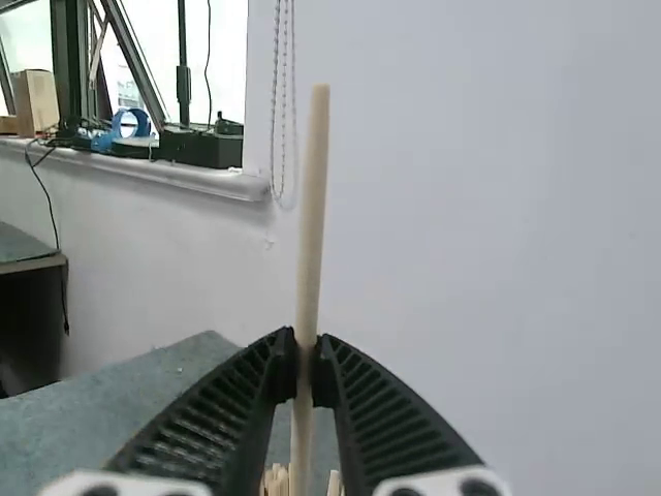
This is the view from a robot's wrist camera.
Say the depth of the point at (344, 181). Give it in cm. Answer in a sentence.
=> The point at (344, 181) has a depth from the camera of 61.7 cm.
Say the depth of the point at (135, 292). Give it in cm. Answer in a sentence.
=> The point at (135, 292) has a depth from the camera of 100.5 cm.
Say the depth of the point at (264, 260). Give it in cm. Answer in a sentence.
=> The point at (264, 260) has a depth from the camera of 73.5 cm.
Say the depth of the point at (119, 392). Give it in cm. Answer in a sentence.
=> The point at (119, 392) has a depth from the camera of 55.1 cm.
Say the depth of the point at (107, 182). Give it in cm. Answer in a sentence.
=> The point at (107, 182) has a depth from the camera of 101.7 cm.
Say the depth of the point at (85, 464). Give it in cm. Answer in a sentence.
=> The point at (85, 464) has a depth from the camera of 44.2 cm.
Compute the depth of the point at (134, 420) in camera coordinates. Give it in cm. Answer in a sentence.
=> The range from the camera to the point at (134, 420) is 50.8 cm.
